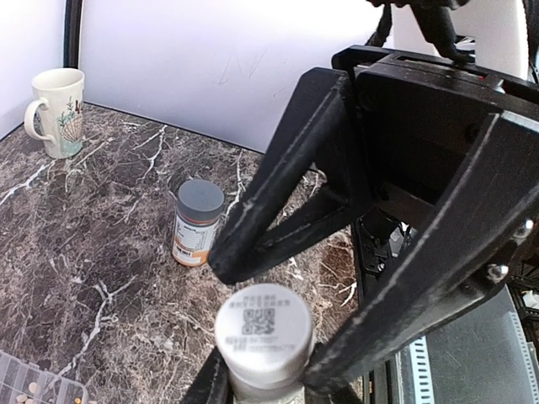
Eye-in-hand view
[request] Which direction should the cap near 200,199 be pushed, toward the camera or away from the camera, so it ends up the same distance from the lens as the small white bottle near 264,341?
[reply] toward the camera
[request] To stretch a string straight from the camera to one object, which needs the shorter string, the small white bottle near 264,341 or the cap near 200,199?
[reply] the small white bottle
